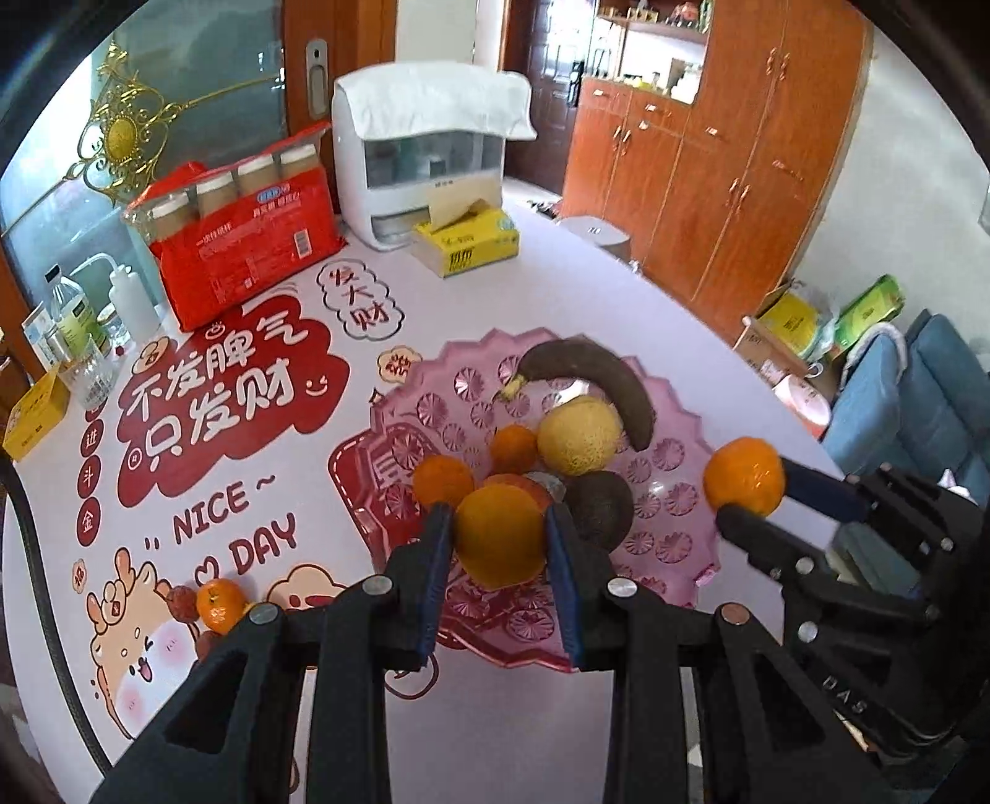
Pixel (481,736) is zero centimetres above the table.
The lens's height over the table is twenty-nine centimetres.
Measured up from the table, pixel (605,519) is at five centimetres.
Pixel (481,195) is ten centimetres above the table.
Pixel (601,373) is seven centimetres above the table.
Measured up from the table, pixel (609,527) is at five centimetres.
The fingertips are seventeen centimetres off the table.
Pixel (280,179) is fifteen centimetres above the table.
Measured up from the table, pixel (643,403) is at seven centimetres.
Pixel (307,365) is zero centimetres above the table.
